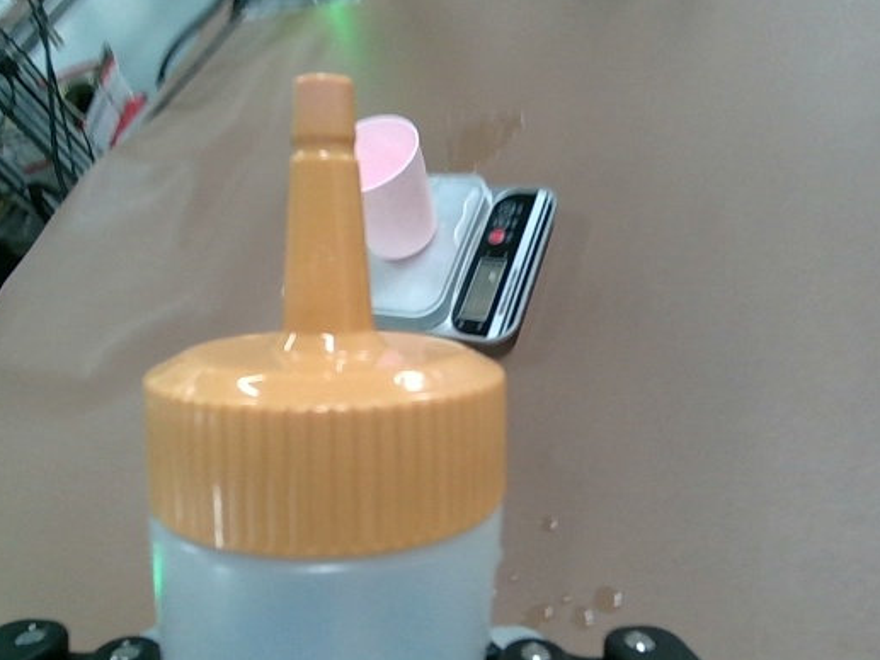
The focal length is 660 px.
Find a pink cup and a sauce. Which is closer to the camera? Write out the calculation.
Pink cup: at (395, 186), depth: about 44.2 cm
Sauce: at (327, 557), depth: about 7.3 cm
Depths: 7.3 < 44.2
Closer: sauce
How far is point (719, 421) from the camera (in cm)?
39.7
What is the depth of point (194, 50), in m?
0.913
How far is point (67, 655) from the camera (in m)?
0.102
